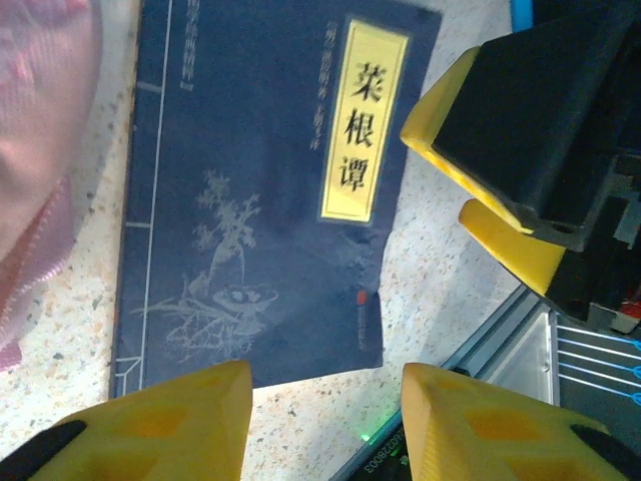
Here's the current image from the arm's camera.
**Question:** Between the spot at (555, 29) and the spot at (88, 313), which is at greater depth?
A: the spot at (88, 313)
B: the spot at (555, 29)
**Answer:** A

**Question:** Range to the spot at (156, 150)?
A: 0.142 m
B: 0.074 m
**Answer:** A

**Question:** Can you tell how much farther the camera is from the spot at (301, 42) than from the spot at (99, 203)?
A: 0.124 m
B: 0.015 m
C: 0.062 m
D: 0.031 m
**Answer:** D

